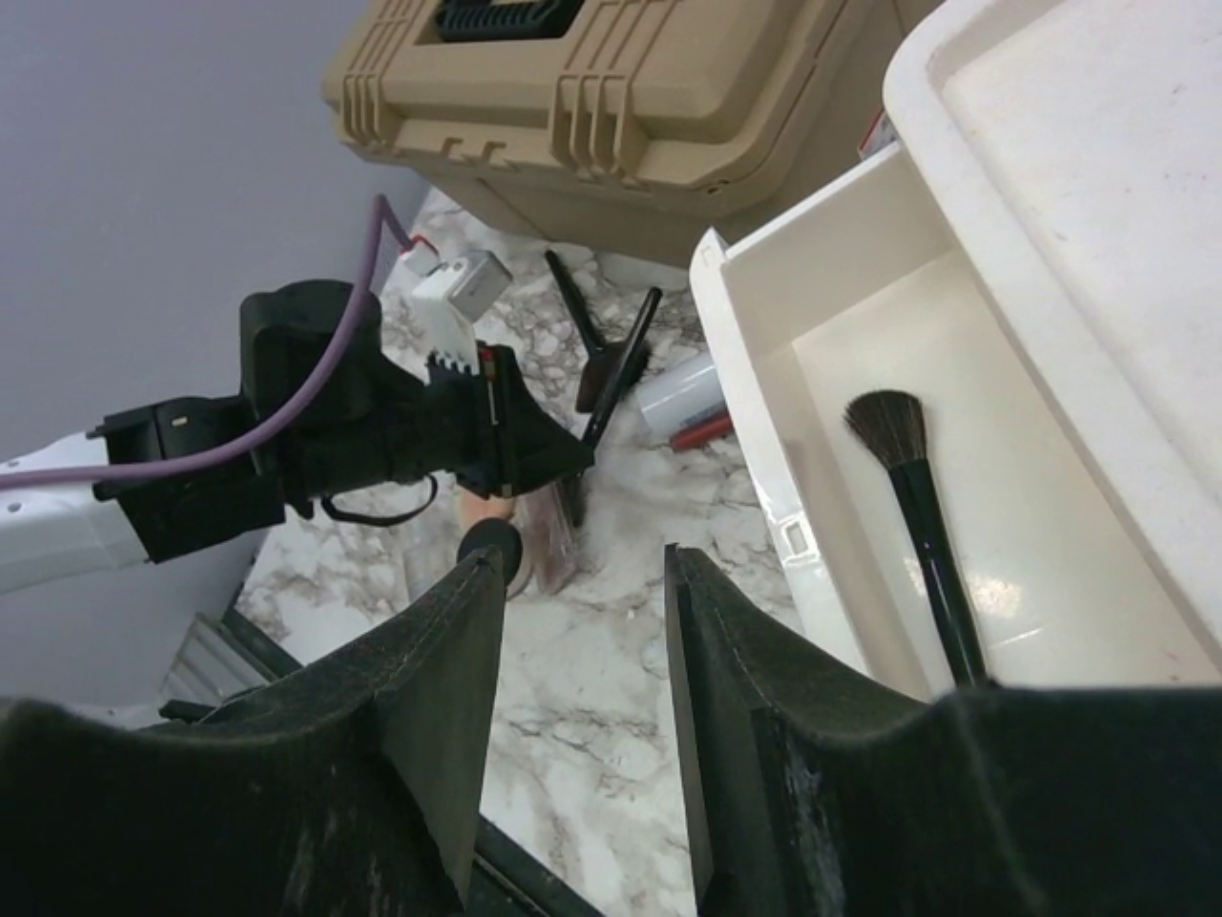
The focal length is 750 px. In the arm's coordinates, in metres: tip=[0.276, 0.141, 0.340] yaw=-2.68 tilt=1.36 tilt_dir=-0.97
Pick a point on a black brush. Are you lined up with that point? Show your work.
Black brush: pixel (884, 419)
Spot straight below the gripper: (847, 679)
Gap right in the picture: about 0.033 m
Gap up in the picture: about 0.092 m
Picture right, in the arm's axes = (cos(yaw), sin(yaw)) = (cos(-2.68), sin(-2.68)) = (-0.895, -0.445)
Picture up, in the arm's axes = (-sin(yaw), cos(yaw)) = (0.445, -0.895)
Move = gap right * picture right + gap up * picture up = 0.033 * (-0.895, -0.445) + 0.092 * (0.445, -0.895) = (0.011, -0.097) m
Goal = tip + move = (0.276, 0.141) + (0.011, -0.097) = (0.287, 0.044) m
Distance to move = sqrt(0.011^2 + (-0.097)^2) = 0.098 m
Lined up (within 0.02 m)? 0.098 >= 0.02, so no
